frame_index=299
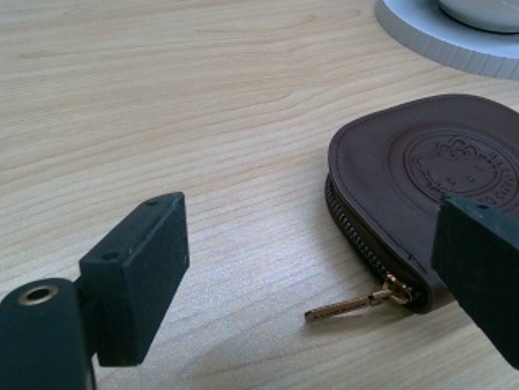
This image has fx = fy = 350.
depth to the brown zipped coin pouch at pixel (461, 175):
6 inches
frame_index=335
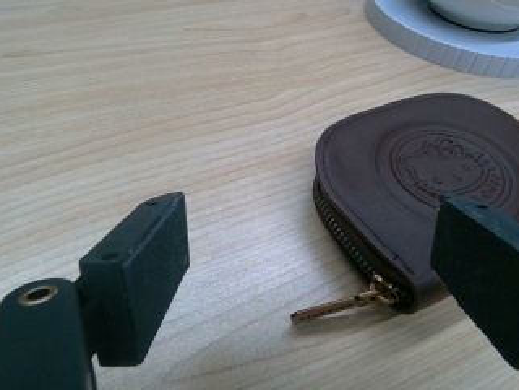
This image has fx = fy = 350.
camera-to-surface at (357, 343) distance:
5 inches
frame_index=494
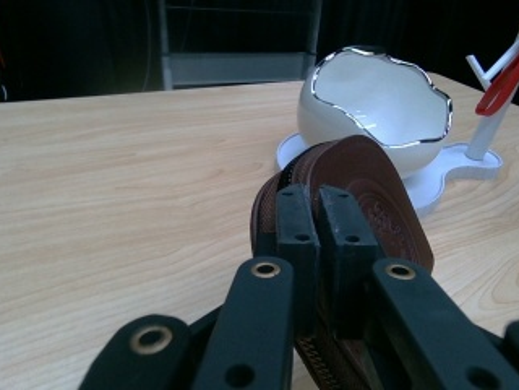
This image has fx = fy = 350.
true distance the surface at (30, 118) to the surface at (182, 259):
12 inches
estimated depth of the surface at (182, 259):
10 inches
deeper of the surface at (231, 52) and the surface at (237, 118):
the surface at (231, 52)
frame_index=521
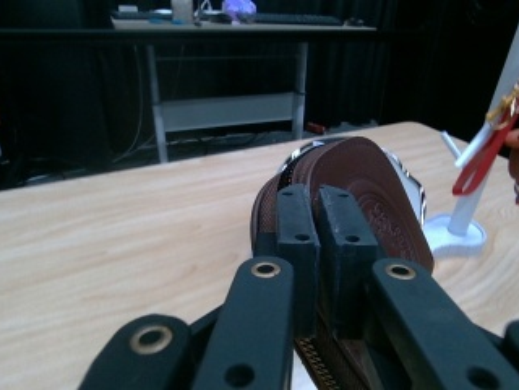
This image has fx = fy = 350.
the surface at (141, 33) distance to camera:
44 inches
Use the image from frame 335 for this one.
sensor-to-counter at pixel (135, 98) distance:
8 inches
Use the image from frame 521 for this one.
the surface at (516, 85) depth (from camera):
11 inches
